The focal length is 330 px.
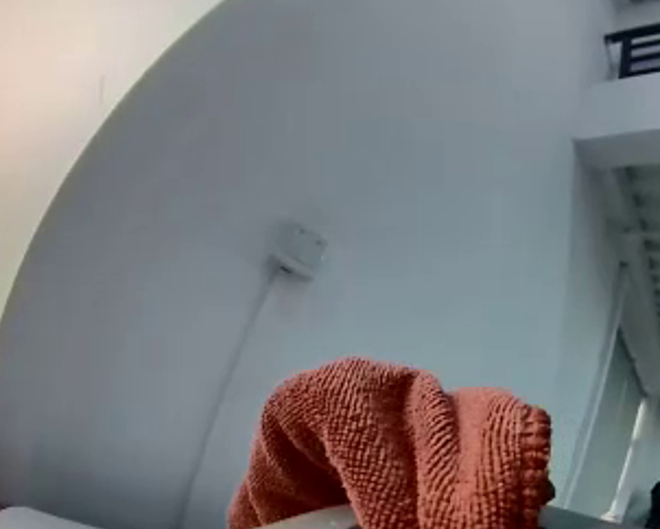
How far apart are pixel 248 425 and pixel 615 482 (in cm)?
462.5

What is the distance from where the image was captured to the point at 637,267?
5.175 ft

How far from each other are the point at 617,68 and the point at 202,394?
2.629 m

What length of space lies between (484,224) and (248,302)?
0.656 m

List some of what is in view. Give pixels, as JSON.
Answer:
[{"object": "cloth", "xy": [411, 495]}]

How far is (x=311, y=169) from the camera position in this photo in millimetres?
626

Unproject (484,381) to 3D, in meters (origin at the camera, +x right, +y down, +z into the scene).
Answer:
(0.447, 0.345, 0.860)

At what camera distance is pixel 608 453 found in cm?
211.3

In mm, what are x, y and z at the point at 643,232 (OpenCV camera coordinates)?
(1813, -293, 1412)

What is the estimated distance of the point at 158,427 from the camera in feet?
1.576

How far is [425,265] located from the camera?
0.749m

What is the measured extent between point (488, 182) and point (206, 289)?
0.767 metres

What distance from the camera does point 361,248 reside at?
26.52 inches

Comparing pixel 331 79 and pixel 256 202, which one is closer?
pixel 256 202

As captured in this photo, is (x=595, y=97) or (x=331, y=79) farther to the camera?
(x=595, y=97)

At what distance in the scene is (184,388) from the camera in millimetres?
506

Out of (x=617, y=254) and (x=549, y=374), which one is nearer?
(x=549, y=374)

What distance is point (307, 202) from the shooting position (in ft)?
2.034
